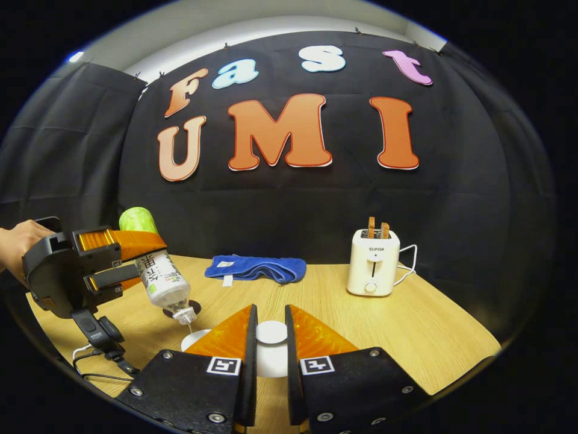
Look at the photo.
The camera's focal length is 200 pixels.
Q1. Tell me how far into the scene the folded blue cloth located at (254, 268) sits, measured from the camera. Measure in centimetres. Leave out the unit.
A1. 58.3

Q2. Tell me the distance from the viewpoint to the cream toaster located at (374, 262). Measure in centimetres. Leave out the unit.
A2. 40.0

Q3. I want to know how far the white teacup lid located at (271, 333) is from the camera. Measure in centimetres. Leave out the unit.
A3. 10.4

